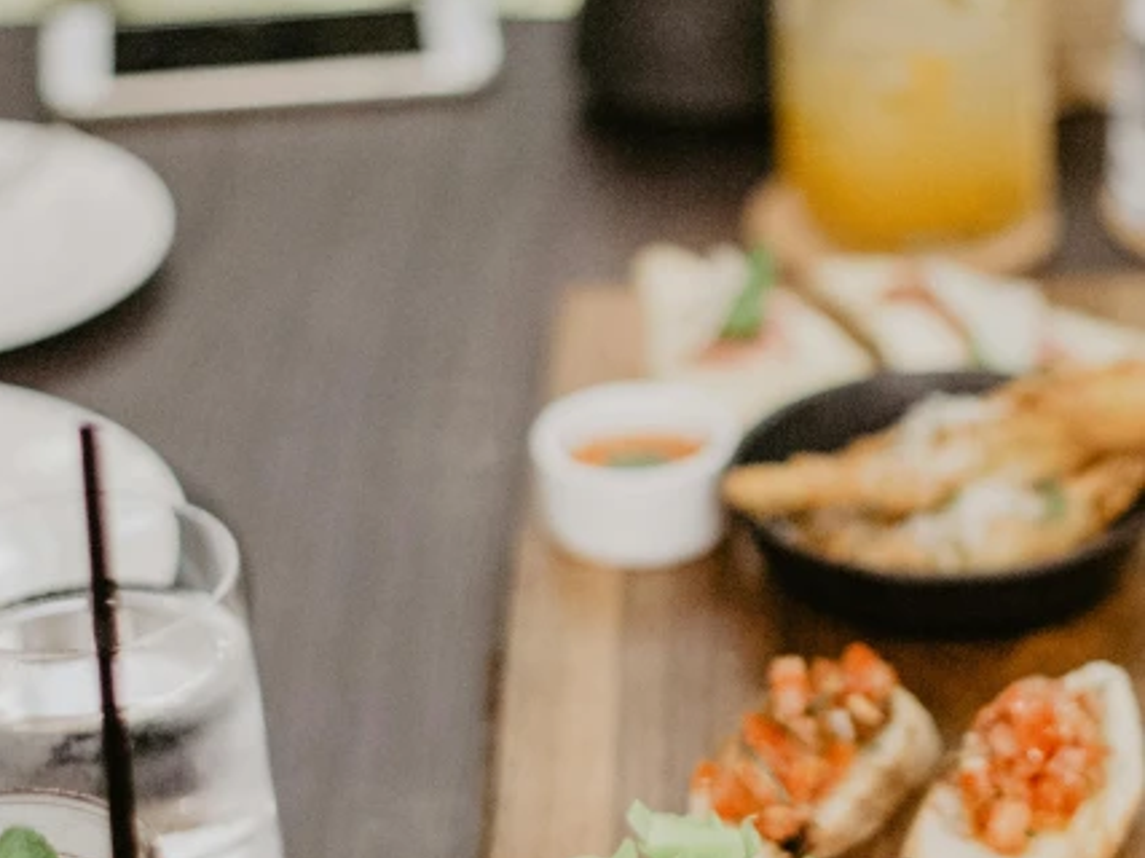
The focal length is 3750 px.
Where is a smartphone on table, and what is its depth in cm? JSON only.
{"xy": [269, 60], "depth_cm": 139.6}
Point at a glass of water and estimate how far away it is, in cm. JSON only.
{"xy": [164, 687], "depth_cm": 86.3}
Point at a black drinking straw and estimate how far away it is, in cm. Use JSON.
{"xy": [108, 674], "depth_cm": 70.7}
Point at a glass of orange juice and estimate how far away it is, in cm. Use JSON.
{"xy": [918, 44], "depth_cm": 120.3}
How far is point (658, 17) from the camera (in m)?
1.312
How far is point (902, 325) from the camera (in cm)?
117.0
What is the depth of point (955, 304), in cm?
117.9
